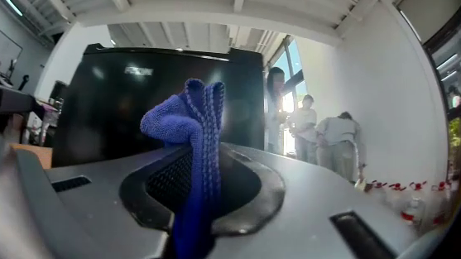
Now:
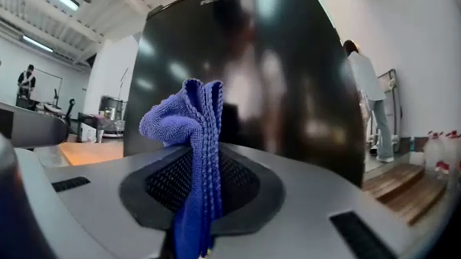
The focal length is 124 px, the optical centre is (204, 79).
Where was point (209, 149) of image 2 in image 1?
on the gripper
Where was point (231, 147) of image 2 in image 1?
on the gripper
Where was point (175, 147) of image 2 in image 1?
on the gripper
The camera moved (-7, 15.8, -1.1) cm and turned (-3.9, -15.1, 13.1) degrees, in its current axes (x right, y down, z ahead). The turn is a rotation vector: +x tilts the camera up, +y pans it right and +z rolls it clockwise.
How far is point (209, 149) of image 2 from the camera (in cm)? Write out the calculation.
Same point in image 1: it moves with the camera, so can't triangulate
Depth by eye ≈ 8.7 cm
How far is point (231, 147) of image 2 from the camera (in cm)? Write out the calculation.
Same point in image 1: it moves with the camera, so can't triangulate
Depth by eye ≈ 9.0 cm
